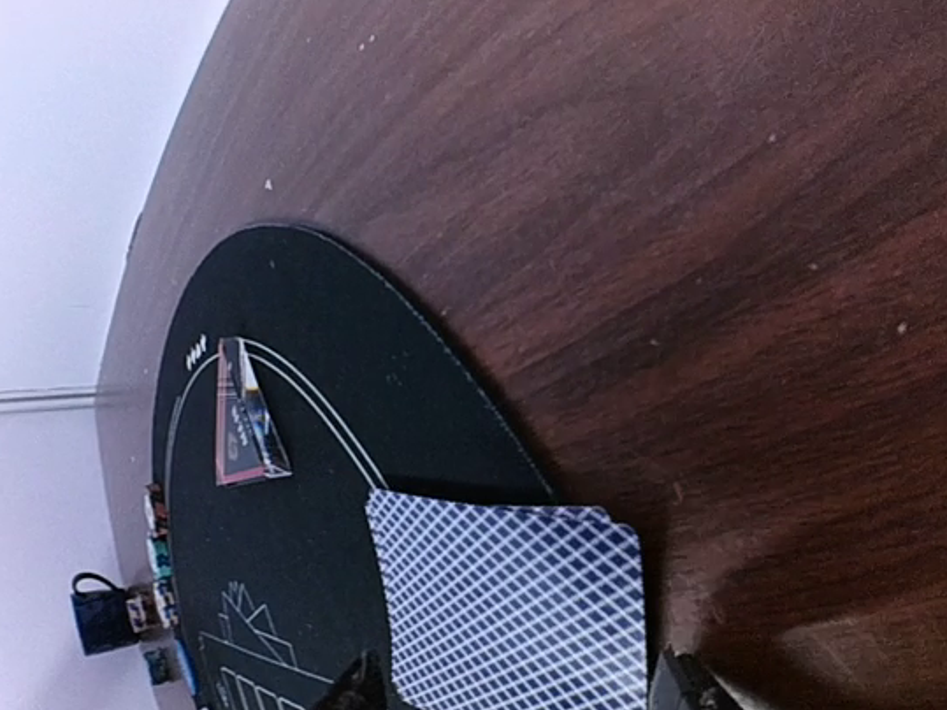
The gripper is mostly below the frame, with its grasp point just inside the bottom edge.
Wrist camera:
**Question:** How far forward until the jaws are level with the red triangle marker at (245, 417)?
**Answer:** Approximately 12.3 cm.

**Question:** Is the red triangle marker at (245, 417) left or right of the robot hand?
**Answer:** For the red triangle marker at (245, 417), it's left.

